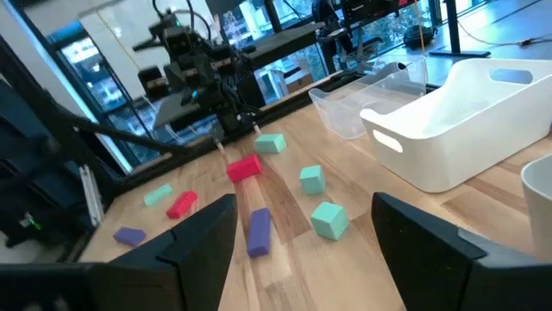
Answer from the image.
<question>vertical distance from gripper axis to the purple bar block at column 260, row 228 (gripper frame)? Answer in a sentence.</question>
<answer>In the eye-in-hand camera, the up/down gap between the gripper's aim and the purple bar block at column 260, row 228 is 6.5 in down.</answer>
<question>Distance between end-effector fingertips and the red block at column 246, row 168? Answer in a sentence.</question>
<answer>The distance separating the red block at column 246, row 168 from the fingertips is 17.0 in.</answer>
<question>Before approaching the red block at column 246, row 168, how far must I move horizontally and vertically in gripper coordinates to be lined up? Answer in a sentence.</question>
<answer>To center the red block at column 246, row 168 on the tool axis, the gripper moves 3.1 in left and 6.0 in down.</answer>
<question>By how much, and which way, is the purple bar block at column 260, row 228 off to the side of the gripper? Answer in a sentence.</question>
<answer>Measured left/right from the fingertips, the purple bar block at column 260, row 228 sits 1.6 in left.</answer>
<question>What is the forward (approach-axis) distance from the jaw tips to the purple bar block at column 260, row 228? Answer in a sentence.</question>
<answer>The remaining forward travel before the fingers are even with the purple bar block at column 260, row 228 is 8.7 in.</answer>
